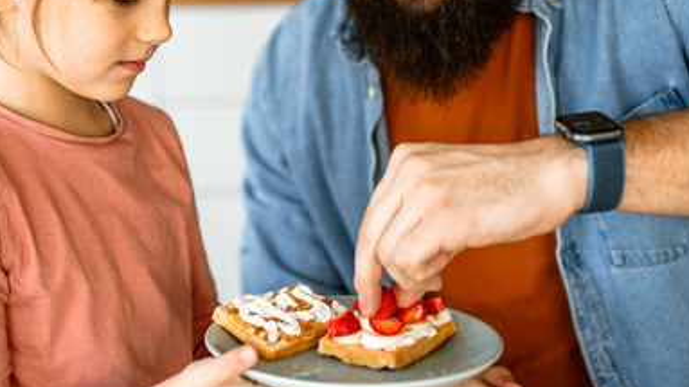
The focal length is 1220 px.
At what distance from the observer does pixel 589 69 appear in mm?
1588

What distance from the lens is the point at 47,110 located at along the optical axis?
1.31 metres

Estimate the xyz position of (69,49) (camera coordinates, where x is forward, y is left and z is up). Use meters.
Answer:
(1.21, 0.27, 0.14)

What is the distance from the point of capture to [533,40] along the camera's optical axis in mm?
1673

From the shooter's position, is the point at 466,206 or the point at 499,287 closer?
the point at 466,206

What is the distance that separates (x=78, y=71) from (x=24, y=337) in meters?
0.27

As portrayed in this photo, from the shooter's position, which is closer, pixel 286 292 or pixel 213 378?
pixel 213 378

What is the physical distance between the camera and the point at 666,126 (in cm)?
117

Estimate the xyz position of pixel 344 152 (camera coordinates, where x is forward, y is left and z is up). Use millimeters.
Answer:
(1680, 0, 57)

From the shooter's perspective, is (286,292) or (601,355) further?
(601,355)

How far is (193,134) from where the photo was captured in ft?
9.92

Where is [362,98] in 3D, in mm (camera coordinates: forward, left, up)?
(1675, -25, 131)

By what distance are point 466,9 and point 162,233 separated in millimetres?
506

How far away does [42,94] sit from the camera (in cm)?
130

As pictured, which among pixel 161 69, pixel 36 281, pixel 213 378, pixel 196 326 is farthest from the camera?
pixel 161 69

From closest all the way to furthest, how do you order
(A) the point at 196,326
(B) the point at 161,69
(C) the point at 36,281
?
(C) the point at 36,281, (A) the point at 196,326, (B) the point at 161,69

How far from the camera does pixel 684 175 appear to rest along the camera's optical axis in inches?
45.3

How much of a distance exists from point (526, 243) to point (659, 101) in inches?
9.9

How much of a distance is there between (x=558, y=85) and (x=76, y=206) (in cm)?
67

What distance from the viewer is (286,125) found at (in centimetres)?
172

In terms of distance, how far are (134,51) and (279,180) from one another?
1.74 feet

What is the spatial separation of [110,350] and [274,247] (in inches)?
18.9

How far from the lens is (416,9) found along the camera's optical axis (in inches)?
62.8
